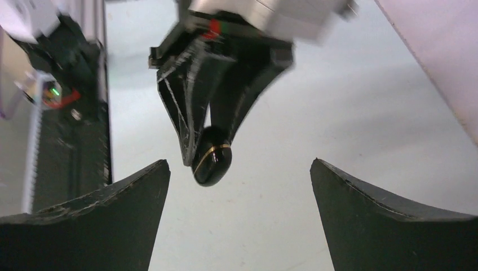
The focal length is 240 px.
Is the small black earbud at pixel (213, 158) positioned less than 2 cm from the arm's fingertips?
No

